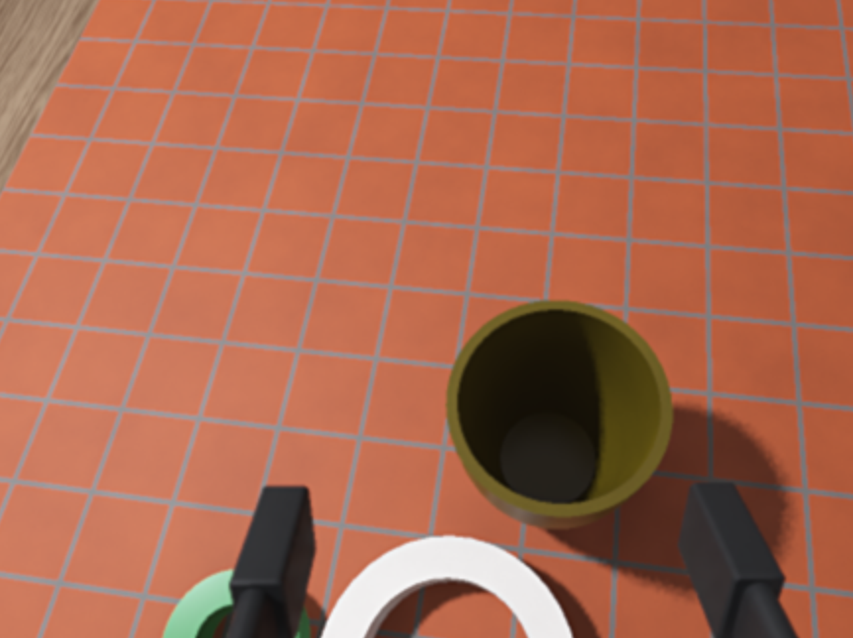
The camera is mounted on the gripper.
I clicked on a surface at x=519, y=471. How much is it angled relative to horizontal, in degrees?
0
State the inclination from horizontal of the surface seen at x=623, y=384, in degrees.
85
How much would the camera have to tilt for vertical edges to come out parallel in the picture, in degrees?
64
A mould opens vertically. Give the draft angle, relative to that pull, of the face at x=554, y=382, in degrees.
15
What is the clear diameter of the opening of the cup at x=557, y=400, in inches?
3.0
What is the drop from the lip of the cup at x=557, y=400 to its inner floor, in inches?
3.6
